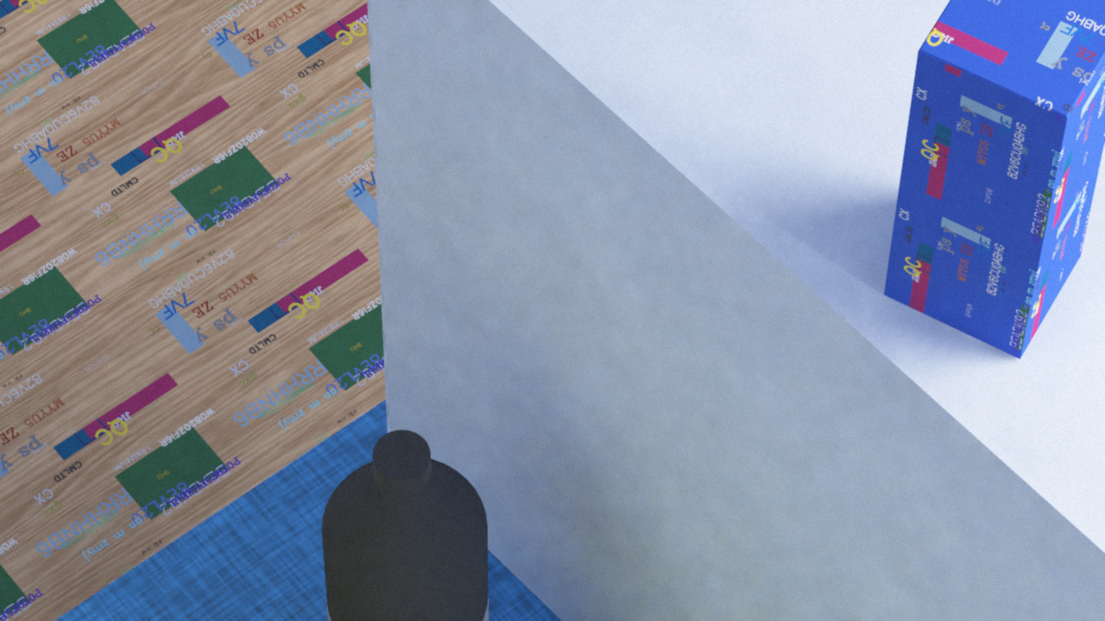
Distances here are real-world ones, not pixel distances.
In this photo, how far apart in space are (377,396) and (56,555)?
285mm

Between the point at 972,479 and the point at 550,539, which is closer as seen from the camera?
the point at 972,479

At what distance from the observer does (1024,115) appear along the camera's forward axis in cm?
186.2

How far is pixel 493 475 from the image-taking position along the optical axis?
99.18 inches

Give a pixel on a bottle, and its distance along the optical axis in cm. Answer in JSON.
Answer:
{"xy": [405, 539], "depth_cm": 230.4}

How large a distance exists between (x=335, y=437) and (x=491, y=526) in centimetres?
12.6

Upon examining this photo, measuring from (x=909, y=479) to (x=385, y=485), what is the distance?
0.324 m

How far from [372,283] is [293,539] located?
0.975 m

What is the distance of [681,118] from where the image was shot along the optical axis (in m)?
2.085

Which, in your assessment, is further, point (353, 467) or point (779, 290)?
point (353, 467)

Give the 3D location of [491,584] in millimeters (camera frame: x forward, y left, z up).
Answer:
(2591, 36, -160)

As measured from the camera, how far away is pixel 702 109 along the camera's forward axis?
2088 millimetres

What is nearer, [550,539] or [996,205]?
[996,205]

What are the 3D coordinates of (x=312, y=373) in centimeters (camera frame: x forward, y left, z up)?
(352.4, 19.1, -5.0)

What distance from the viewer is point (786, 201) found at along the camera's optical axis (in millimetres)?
2062

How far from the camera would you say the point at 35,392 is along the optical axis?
3512mm

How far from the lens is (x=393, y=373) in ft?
8.349

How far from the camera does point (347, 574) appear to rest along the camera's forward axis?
232.8cm
